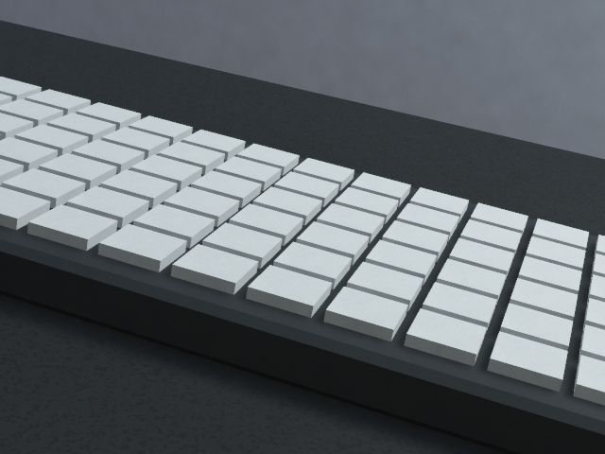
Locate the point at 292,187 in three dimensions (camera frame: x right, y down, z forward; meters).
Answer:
(-0.003, -0.012, 0.325)

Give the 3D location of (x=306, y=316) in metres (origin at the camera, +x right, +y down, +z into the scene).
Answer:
(0.001, 0.020, 0.249)

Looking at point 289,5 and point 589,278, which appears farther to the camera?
point 289,5

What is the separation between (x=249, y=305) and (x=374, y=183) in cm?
10.6

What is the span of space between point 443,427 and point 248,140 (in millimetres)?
210

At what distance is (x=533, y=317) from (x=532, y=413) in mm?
40

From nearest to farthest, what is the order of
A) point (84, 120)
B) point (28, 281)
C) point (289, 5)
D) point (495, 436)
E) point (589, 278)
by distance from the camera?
1. point (495, 436)
2. point (28, 281)
3. point (589, 278)
4. point (84, 120)
5. point (289, 5)

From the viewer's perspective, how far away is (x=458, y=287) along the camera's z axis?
277 millimetres

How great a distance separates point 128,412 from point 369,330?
5.7 centimetres

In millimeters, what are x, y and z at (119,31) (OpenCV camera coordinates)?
(-508, -542, 3037)

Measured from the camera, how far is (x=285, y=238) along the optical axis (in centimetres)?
28.8

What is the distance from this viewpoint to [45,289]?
0.26m

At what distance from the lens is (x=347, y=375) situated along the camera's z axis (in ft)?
0.79

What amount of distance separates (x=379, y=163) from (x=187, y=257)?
0.18 m

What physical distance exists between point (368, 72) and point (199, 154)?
2.34m

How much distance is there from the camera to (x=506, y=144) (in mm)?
494

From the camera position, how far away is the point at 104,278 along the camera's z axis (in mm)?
252

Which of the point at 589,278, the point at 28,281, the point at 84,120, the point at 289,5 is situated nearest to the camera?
the point at 28,281

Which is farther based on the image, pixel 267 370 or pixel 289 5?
pixel 289 5

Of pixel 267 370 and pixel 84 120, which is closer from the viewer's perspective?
pixel 267 370

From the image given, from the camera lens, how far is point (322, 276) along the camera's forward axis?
0.27 meters

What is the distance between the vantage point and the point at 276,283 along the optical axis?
10.10 inches

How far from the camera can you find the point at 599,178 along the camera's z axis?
18.41 inches
